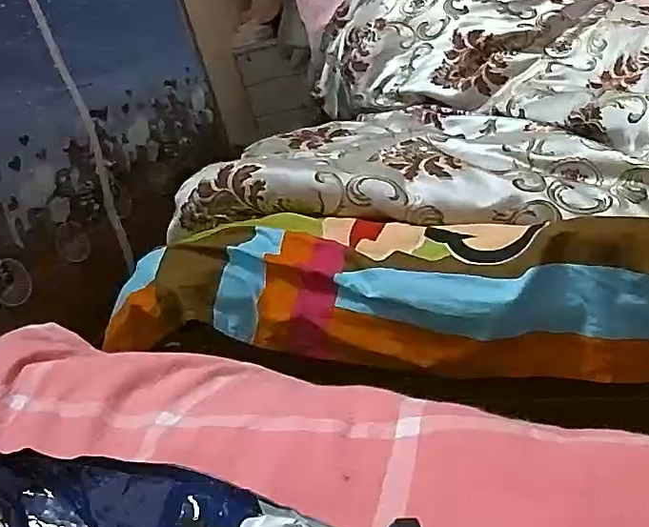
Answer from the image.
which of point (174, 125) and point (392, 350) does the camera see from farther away Between point (174, 125) and point (392, 350), the more distant from the lens is point (174, 125).
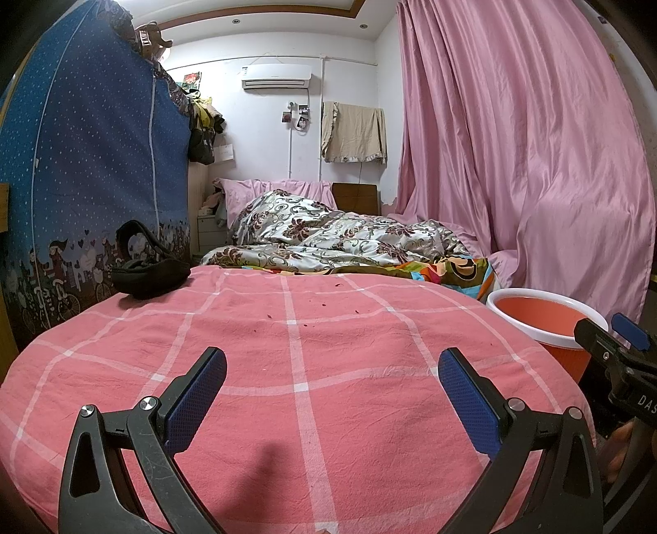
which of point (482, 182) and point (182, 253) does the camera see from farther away Between point (482, 182) and point (182, 253), the more distant from the lens is point (182, 253).
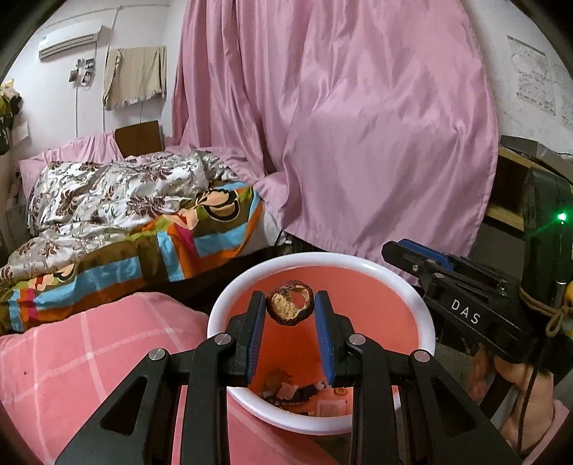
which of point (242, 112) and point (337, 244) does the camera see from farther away Between point (242, 112) and point (337, 244), the more distant from the lens is point (242, 112).
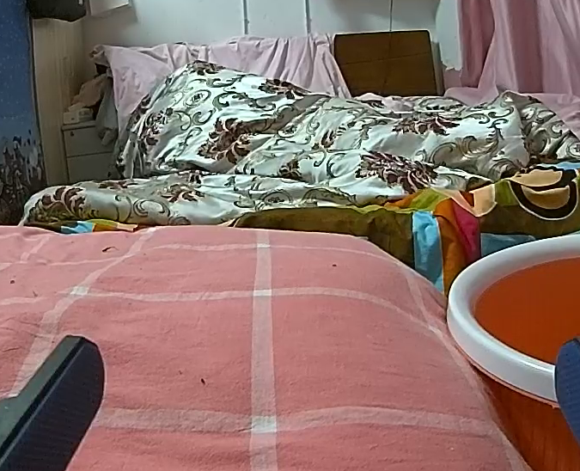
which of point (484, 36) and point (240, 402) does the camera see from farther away Between point (484, 36) and point (240, 402), the more distant from the lens is point (484, 36).
